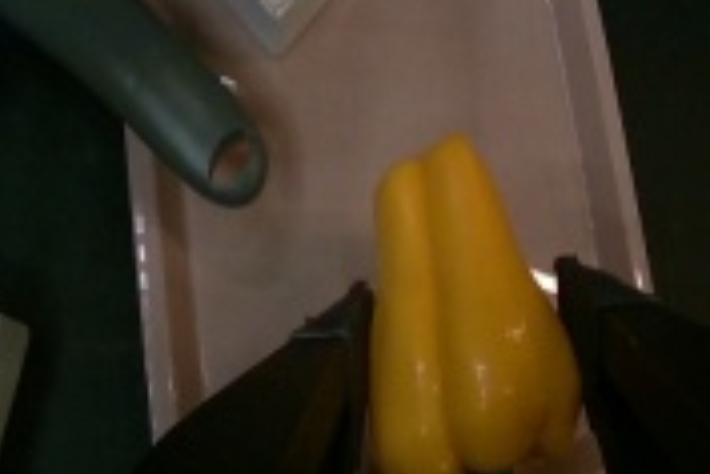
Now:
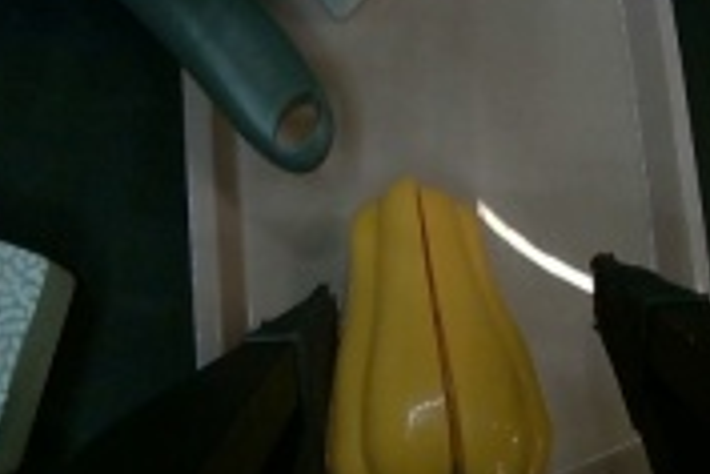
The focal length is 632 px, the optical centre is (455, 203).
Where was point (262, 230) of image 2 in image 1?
[210, 266]
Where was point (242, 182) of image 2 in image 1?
[188, 222]
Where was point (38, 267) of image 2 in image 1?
out of view
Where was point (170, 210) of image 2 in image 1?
[120, 255]
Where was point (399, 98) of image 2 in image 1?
[338, 126]
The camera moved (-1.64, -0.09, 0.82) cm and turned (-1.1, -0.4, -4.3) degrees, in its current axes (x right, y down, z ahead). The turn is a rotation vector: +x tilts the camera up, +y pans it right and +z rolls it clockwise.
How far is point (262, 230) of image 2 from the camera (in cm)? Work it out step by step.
In image 1: (210, 266)
Lens distortion: small, but non-square pixels can throw off triangulation
Depth by eye ≈ 16.8 cm
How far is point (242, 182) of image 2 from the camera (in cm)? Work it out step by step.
In image 1: (188, 222)
Lens distortion: small
With the camera's turn undone = (188, 222) rotated by (1.1, 0.4, 4.3) degrees = (193, 190)
Disparity in x = 193 − 242 = -49 px
Pixels from centre = 193 − 455 = -262 px
Depth = (focal length × move right − pixels from centre × move ahead) ÷ disparity = (632 × (-1.64) − (-262) × 0.82) ÷ (-49) = (-1036.48 − (-214.84)) ÷ (-49) = -821.64 ÷ (-49) = 16.8 cm
